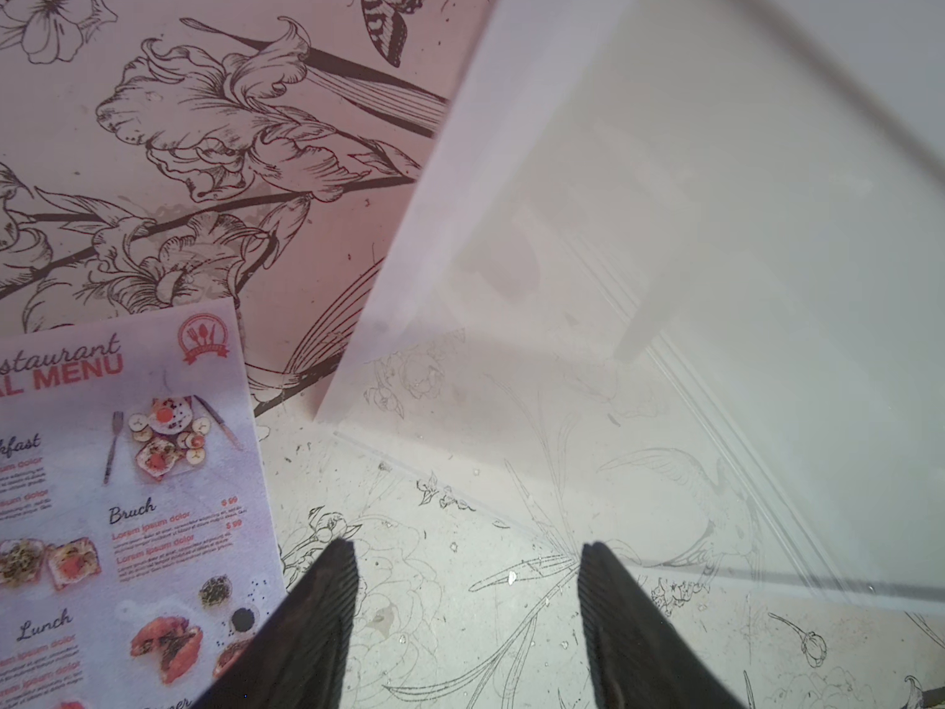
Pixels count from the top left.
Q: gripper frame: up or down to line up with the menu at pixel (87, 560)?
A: down
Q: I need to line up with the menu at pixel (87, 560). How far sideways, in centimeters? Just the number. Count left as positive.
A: +16.1
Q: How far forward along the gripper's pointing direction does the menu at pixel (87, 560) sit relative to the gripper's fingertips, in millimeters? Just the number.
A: 53
